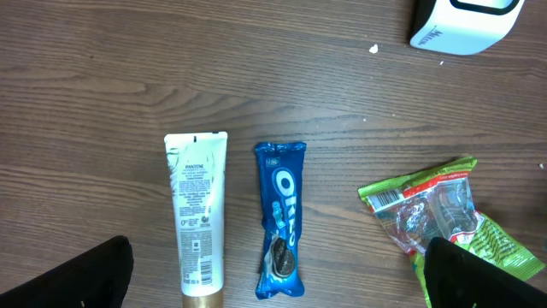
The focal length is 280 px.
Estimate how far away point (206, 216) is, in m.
0.323
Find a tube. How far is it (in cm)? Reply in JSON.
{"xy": [197, 150], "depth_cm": 33.8}
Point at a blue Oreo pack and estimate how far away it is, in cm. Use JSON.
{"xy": [279, 157], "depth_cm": 32.8}
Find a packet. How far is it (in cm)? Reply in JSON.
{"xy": [420, 204], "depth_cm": 34.5}
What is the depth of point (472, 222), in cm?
33.4
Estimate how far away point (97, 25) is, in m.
0.339
